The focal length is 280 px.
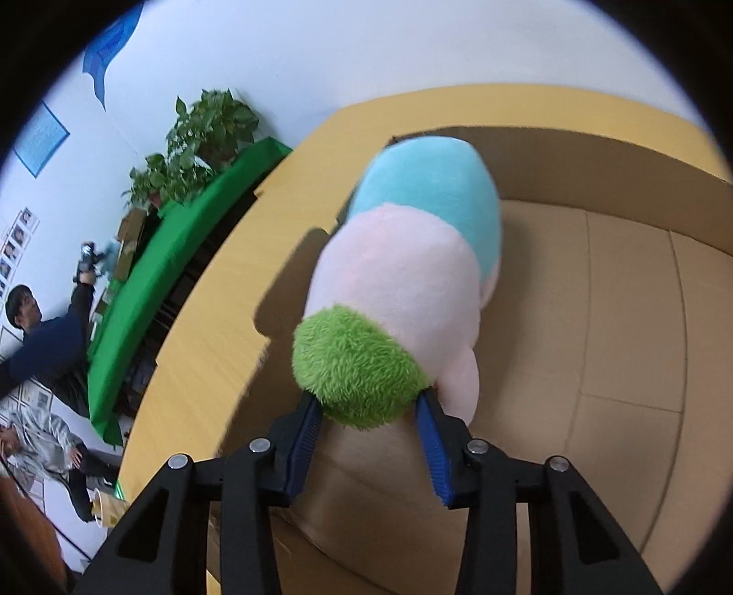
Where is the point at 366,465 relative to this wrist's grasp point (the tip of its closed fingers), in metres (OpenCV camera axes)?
(-0.001, 0.069, 0.051)

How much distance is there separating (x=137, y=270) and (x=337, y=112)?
37.77 inches

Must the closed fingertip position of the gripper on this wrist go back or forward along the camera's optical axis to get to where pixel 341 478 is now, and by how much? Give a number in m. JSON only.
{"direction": "forward", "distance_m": 0.054}

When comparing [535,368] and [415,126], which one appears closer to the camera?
[535,368]

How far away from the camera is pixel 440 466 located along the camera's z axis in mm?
71

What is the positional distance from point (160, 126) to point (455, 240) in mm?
1713

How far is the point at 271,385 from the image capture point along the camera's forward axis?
154mm

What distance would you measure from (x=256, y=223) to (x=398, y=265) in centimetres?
42.7

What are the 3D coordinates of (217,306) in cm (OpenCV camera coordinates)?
(-22.0, -1.3, 37.9)

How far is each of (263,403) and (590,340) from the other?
0.218 metres

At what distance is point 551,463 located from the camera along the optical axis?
0.200 feet

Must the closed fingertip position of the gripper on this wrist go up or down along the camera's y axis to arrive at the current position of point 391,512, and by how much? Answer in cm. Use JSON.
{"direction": "down", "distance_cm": 9.6}

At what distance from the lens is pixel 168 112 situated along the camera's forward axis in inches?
32.54

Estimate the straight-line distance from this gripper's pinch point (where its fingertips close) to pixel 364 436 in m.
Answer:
0.081

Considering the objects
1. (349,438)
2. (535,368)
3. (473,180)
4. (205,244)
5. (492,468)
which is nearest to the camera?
(492,468)

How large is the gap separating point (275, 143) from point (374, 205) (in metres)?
1.000

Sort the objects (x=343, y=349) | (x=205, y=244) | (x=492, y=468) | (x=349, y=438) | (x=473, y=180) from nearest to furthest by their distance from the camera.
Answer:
(x=492, y=468) → (x=343, y=349) → (x=473, y=180) → (x=349, y=438) → (x=205, y=244)

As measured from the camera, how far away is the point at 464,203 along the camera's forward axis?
4.82 inches

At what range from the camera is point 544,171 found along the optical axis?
0.189m

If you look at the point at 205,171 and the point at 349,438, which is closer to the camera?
the point at 349,438

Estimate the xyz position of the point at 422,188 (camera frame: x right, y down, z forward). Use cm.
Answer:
(2.7, -6.1, 12.4)

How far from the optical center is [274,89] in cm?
64.7

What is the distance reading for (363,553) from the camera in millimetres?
147

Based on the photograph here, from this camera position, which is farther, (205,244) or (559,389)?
(205,244)

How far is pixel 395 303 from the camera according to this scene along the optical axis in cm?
10.3

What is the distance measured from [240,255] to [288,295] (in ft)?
1.057

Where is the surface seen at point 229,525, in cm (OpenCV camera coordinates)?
(-2.9, 4.4, 4.2)
